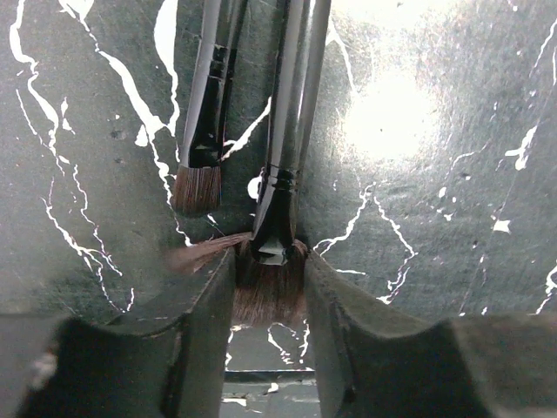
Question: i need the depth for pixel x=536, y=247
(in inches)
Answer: 5.9 in

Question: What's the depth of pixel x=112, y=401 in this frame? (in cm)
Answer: 4.7 cm

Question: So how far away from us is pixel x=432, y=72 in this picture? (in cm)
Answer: 11.2 cm

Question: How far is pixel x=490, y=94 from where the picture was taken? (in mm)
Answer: 116 mm

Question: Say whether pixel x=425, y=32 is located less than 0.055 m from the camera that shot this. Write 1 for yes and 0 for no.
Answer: 0

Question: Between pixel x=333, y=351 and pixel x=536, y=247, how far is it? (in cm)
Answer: 13.0 cm

